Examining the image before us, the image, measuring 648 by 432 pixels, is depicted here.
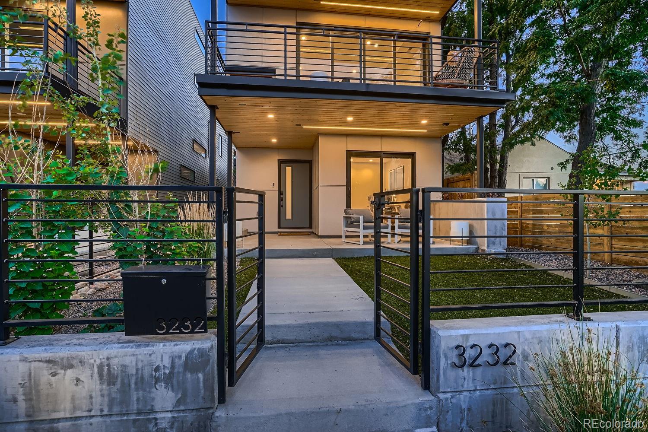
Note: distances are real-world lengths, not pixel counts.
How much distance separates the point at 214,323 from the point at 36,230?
151 cm

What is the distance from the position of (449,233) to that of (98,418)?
6679 mm

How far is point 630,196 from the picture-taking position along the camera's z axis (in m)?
4.58

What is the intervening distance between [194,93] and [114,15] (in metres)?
5.65

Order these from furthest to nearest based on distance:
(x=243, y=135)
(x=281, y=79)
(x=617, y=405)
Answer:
(x=243, y=135) → (x=281, y=79) → (x=617, y=405)

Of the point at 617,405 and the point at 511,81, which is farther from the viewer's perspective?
the point at 511,81

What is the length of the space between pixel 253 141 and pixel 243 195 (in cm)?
149

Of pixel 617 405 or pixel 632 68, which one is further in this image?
pixel 632 68

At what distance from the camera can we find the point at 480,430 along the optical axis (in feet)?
5.57

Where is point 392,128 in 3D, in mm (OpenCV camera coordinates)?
(1632, -2072, 7148)

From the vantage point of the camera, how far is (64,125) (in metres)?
2.74

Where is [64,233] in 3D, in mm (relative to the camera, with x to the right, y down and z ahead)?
(-1759, 116, 2047)

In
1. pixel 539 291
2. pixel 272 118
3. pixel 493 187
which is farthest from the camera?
pixel 493 187

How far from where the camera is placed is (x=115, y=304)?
233 cm

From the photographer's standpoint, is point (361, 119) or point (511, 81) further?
point (511, 81)

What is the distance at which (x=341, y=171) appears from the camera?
7473 mm

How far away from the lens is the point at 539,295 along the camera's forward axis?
334 cm

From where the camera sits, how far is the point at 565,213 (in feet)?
16.8

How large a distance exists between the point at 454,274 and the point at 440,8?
6609mm

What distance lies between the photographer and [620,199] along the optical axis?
4.37 m

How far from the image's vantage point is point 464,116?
20.8 ft

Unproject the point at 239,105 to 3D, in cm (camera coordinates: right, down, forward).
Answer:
(-160, -209, 572)

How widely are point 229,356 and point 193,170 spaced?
11.6 metres
